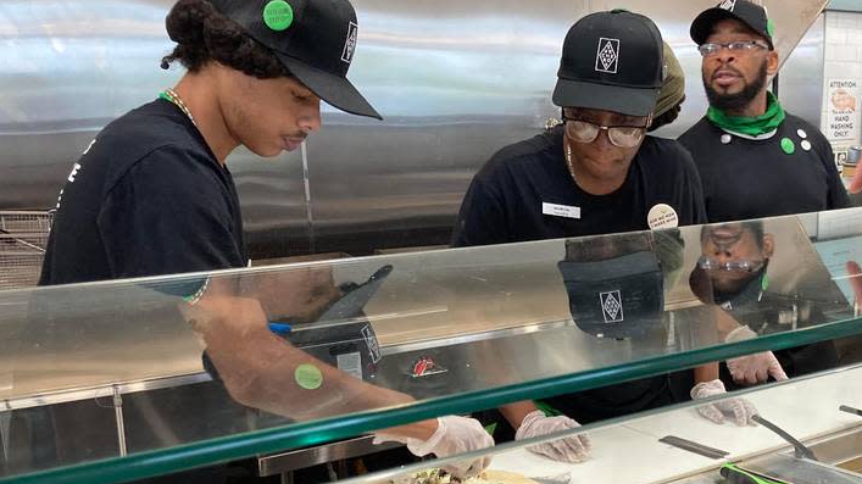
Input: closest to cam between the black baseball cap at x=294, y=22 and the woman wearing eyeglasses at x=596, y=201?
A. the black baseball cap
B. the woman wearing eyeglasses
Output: A
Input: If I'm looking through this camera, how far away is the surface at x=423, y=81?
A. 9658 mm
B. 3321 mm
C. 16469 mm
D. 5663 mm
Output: B
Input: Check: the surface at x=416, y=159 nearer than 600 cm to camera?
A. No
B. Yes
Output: B
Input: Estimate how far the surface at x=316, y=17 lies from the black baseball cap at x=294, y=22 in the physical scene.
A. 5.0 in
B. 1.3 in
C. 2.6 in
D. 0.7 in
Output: B
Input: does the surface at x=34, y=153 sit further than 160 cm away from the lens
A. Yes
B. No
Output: A
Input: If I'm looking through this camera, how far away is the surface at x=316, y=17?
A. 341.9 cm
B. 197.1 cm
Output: B
